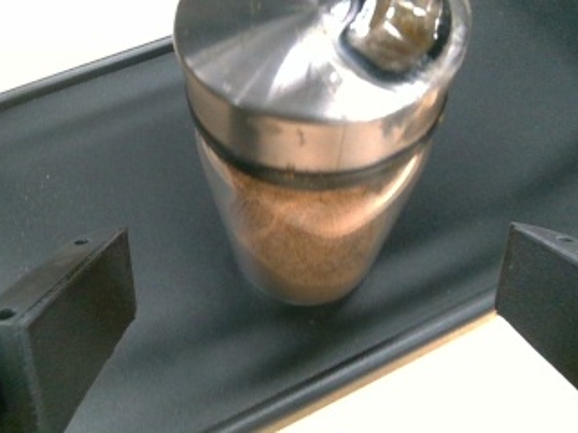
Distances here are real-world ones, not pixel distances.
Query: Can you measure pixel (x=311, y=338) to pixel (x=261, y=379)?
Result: 0.9 inches.
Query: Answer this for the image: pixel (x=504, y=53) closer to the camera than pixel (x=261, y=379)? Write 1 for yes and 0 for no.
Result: 0
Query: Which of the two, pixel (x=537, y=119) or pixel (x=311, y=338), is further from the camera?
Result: Pixel (x=537, y=119).
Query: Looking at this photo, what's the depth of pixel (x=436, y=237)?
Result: 6.4 inches.
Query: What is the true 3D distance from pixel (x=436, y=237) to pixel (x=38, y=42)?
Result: 10.2 inches.
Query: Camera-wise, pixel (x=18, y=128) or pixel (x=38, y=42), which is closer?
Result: Pixel (x=18, y=128).
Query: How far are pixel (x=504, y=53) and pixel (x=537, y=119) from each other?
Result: 1.9 inches.
